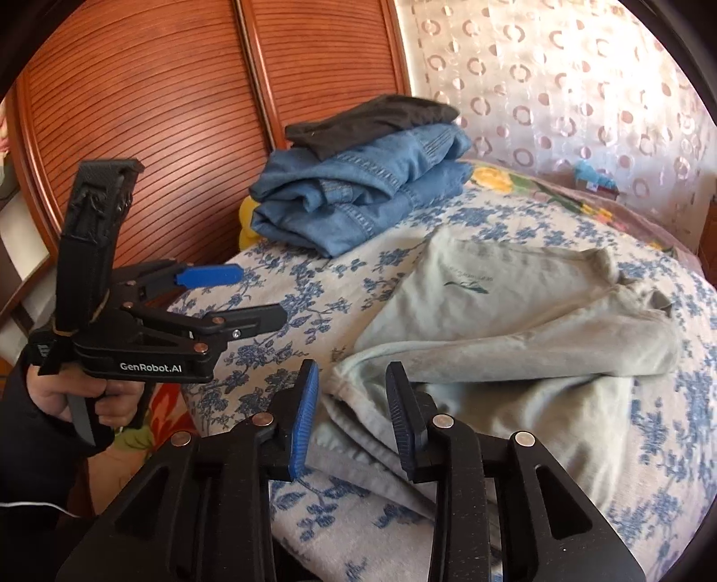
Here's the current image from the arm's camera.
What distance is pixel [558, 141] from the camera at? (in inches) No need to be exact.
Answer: 48
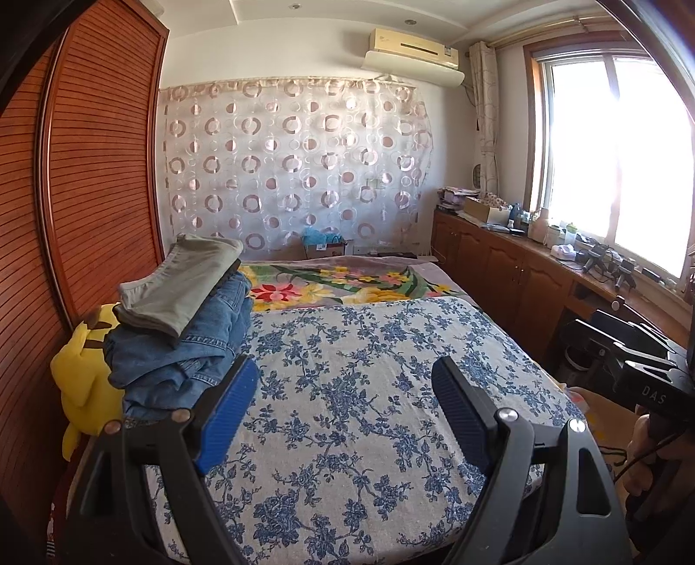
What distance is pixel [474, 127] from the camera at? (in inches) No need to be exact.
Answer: 79
